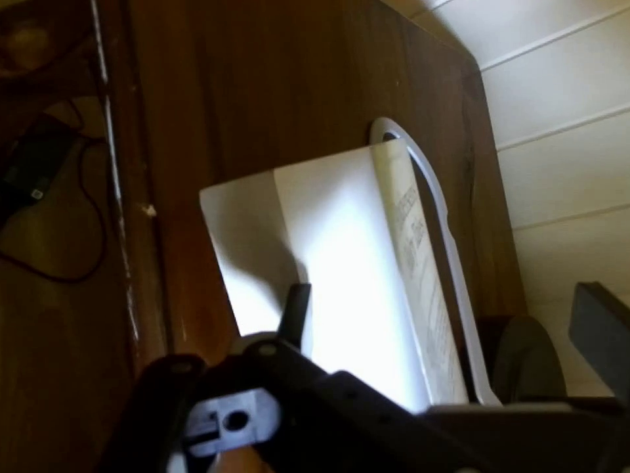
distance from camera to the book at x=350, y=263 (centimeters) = 15.7
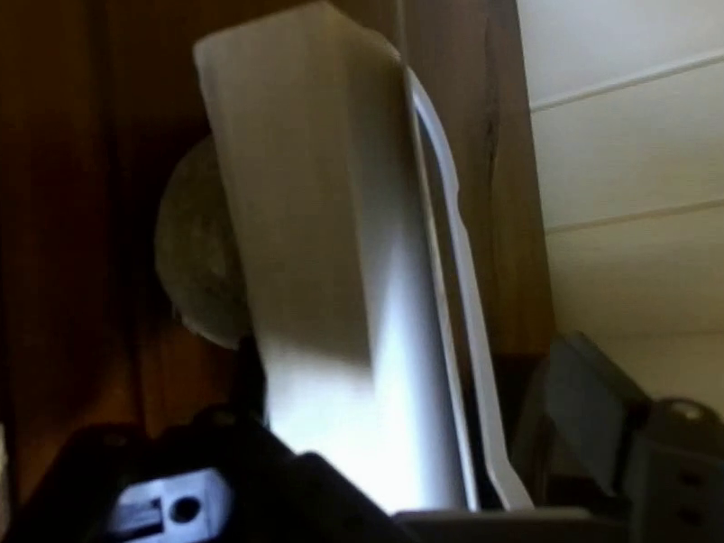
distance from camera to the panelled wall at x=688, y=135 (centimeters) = 40.8
